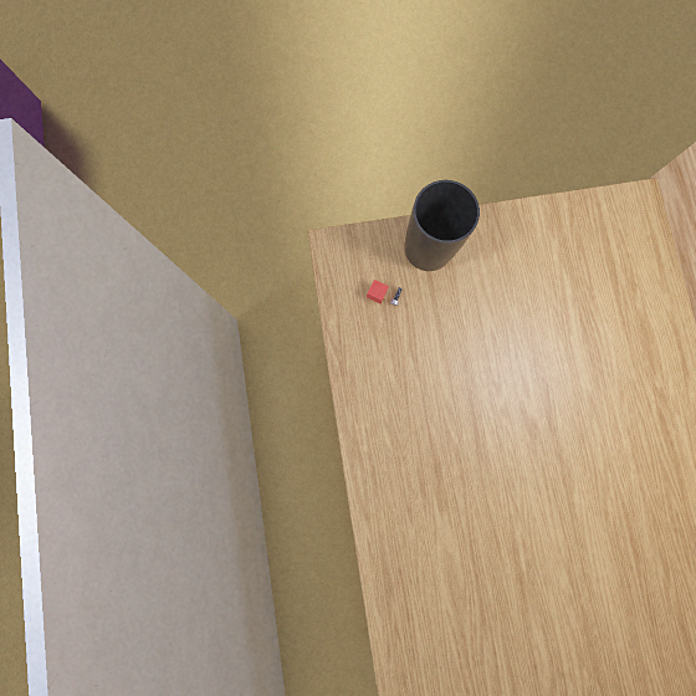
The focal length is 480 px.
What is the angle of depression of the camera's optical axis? 82°
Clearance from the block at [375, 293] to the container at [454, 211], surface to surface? 8 centimeters
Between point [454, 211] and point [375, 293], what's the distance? 23 centimeters
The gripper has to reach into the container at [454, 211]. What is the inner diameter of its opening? 11 centimeters
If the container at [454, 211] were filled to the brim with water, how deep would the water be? 19 centimeters
